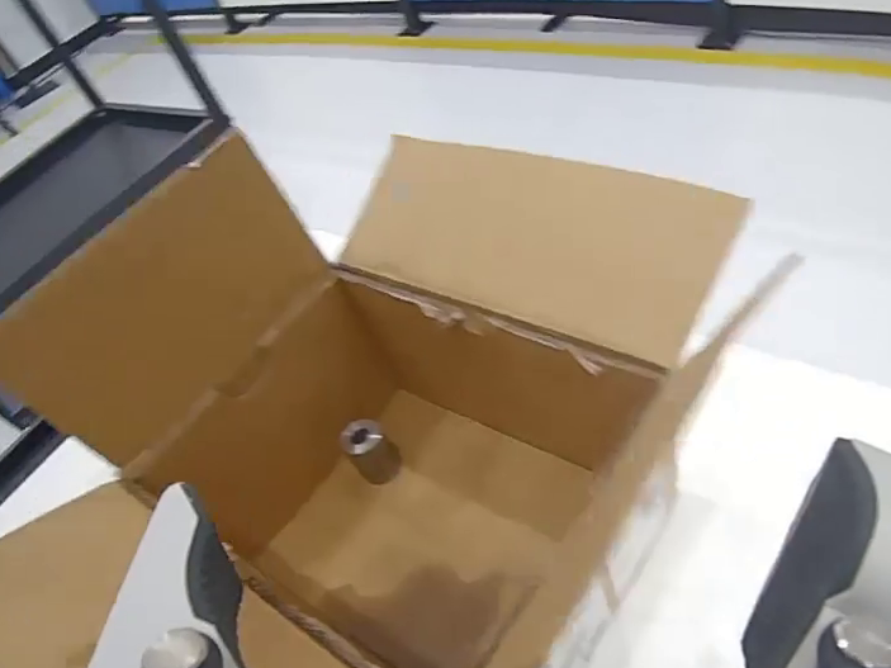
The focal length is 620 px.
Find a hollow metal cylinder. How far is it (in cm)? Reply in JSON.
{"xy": [364, 441], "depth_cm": 54.0}
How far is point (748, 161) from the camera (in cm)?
174.8
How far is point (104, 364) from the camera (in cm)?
40.9
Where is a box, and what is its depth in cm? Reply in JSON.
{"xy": [505, 311], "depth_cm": 43.3}
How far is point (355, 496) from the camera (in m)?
0.57
